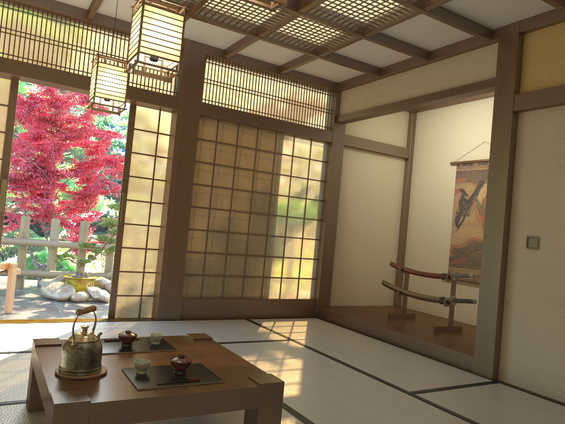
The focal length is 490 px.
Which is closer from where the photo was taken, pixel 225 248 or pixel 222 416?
pixel 222 416

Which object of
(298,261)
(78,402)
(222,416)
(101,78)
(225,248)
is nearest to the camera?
(78,402)

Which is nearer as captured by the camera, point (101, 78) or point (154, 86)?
point (101, 78)

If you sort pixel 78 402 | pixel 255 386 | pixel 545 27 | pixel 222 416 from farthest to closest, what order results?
pixel 545 27 > pixel 222 416 > pixel 255 386 > pixel 78 402

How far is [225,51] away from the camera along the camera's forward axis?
5.40m

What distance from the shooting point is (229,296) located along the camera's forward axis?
18.5 ft

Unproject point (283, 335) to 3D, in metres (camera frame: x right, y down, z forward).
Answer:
(0.01, 1.24, 4.91)

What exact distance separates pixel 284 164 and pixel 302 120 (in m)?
0.61

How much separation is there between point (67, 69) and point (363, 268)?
428 cm

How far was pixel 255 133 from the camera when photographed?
5.76 meters

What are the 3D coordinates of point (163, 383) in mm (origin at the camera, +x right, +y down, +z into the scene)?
(-519, 747, 2134)

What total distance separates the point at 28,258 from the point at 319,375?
8.56 metres

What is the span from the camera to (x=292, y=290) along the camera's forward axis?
6.07m

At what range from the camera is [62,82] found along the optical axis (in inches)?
181

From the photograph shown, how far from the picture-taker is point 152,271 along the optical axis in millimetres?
5272

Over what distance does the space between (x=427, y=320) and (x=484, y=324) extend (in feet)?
5.96

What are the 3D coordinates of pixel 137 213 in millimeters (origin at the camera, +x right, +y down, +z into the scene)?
(-1537, 15, 5174)

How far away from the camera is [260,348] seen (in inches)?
170

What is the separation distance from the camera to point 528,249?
393cm

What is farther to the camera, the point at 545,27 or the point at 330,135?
the point at 330,135

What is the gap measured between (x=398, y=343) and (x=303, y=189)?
220 centimetres

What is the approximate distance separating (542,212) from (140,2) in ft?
10.7

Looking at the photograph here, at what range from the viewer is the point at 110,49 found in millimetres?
4901
